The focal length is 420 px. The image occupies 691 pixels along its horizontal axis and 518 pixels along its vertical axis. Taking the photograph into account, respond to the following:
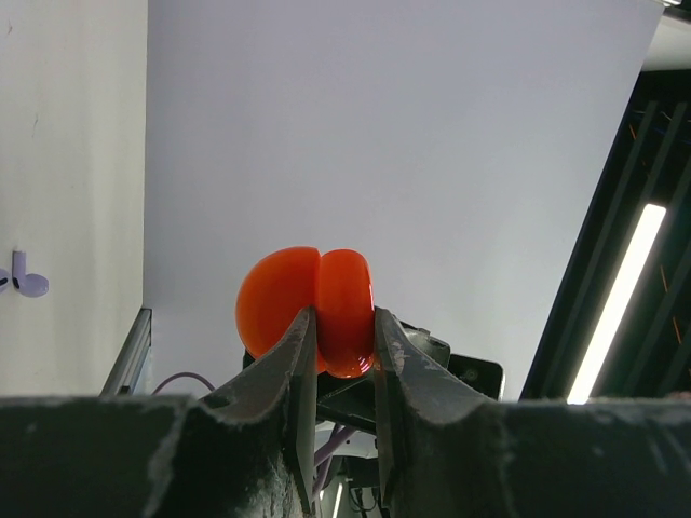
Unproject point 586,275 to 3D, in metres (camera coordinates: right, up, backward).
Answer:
(1.280, -0.096, -2.281)

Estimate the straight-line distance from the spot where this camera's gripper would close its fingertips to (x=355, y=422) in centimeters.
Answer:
12.2

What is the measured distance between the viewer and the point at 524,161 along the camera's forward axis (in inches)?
34.19

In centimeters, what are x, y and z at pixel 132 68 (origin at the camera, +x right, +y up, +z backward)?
(-26.9, 23.2, -50.9)

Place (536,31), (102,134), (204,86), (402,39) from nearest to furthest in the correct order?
1. (102,134)
2. (204,86)
3. (402,39)
4. (536,31)

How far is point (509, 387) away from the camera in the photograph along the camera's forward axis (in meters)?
1.094

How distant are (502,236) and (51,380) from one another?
832 mm

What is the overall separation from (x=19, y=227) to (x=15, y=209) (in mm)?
14

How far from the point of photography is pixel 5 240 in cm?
25.0

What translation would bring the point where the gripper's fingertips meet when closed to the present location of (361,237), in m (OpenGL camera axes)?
(0.020, 0.059, -0.688)

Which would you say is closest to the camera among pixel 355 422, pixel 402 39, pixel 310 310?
pixel 310 310

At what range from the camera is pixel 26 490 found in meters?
0.030

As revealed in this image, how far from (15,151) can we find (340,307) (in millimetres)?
245

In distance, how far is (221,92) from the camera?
2.230 feet

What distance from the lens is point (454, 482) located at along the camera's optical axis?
0.031 metres

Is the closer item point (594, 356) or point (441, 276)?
point (441, 276)

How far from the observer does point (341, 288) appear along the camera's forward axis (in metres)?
0.137

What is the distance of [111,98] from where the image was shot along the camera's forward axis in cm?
43.9

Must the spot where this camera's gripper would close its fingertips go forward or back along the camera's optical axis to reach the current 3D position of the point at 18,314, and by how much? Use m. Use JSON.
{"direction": "forward", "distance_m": 0.125}

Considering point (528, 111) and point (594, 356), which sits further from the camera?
point (594, 356)

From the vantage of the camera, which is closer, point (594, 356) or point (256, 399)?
point (256, 399)

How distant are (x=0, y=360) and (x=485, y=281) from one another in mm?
868

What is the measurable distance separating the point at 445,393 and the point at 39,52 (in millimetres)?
338

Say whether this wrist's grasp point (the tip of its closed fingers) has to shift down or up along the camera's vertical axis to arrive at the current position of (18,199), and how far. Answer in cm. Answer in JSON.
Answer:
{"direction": "up", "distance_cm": 5.6}

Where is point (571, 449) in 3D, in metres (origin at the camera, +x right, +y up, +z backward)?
(0.017, -0.015, -0.032)

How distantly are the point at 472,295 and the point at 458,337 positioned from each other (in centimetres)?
11.0

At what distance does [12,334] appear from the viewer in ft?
0.877
